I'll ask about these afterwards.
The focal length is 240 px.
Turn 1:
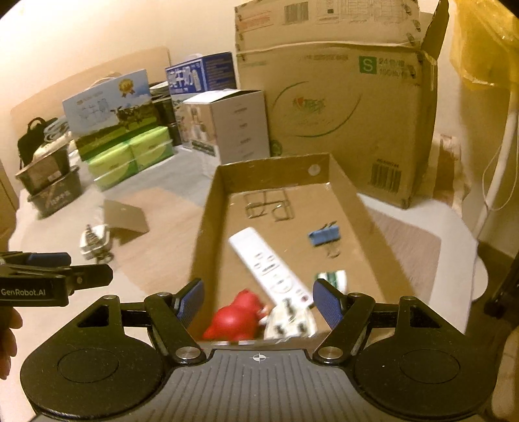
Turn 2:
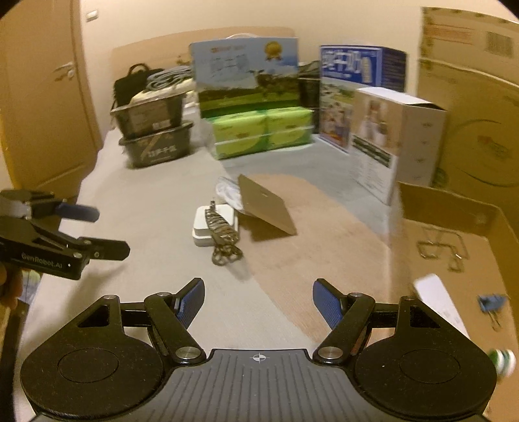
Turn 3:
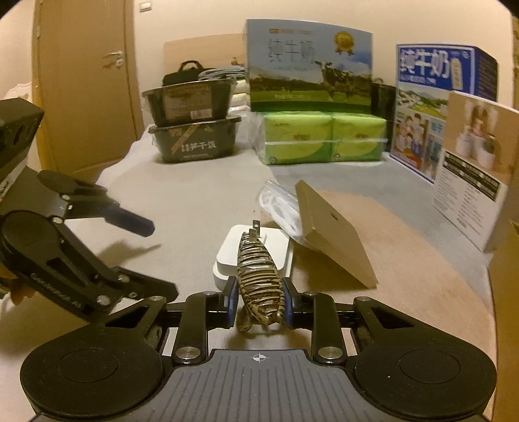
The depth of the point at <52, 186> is 14.4cm.
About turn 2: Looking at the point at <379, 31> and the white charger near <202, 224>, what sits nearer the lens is the white charger near <202, 224>.
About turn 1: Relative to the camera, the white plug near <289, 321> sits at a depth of 22.5cm.
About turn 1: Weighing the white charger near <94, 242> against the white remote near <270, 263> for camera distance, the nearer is the white remote.
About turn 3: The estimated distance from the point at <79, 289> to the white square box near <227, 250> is 10.5cm.
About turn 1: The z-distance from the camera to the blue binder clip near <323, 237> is 33.1cm.
